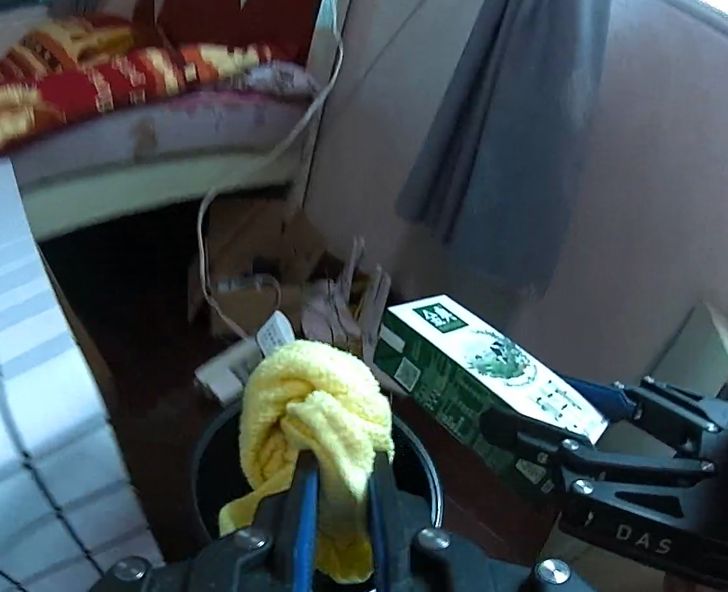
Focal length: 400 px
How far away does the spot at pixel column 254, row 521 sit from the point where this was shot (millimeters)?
77 mm.
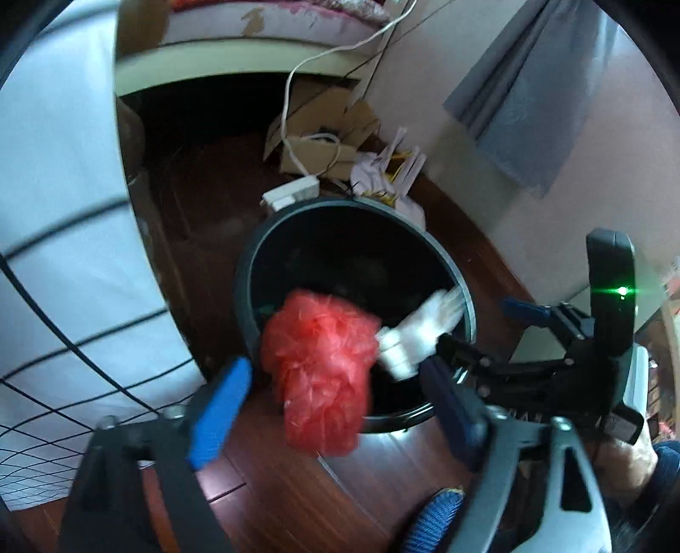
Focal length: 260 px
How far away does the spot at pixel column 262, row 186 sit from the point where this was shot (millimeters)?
609 mm.
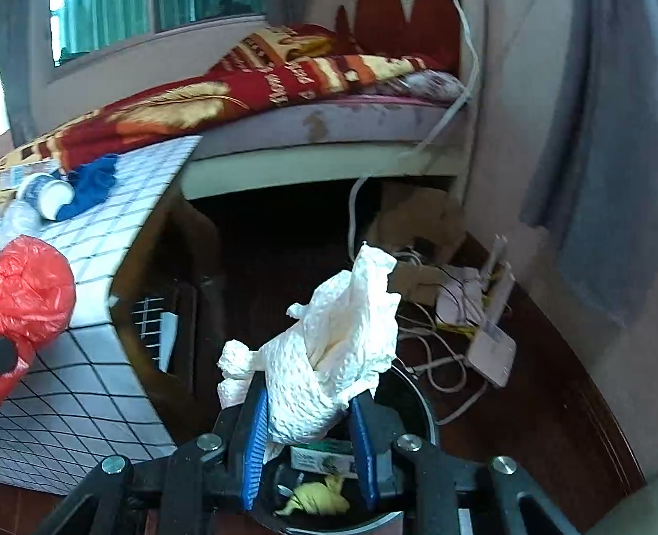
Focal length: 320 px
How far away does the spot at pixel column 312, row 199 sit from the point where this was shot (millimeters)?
1191 mm.
